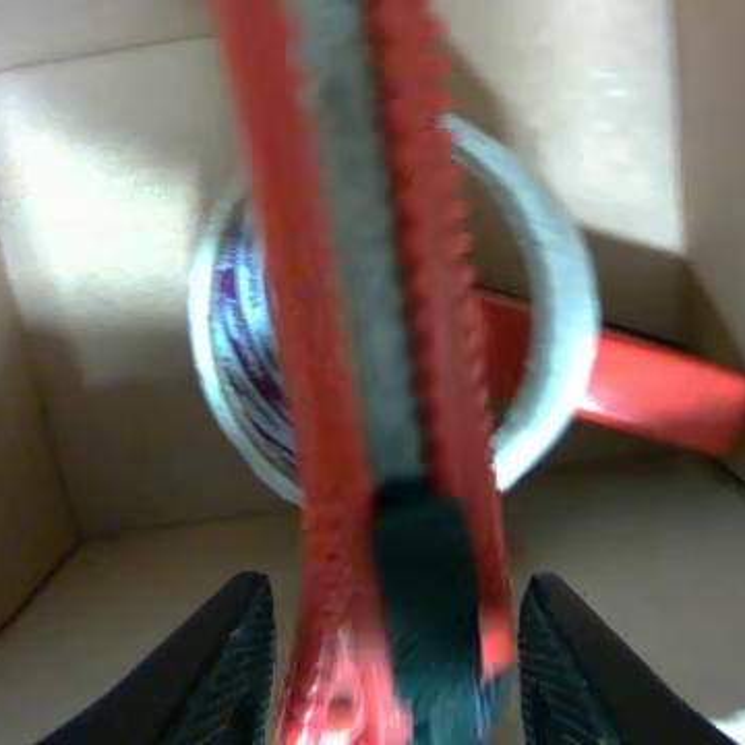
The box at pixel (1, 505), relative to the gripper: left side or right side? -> left
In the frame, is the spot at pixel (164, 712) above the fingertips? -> no
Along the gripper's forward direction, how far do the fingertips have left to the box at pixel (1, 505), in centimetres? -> 6.2
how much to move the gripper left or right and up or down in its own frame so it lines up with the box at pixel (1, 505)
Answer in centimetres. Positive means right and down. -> -9.5, 2.9
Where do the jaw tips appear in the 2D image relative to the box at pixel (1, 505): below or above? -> below
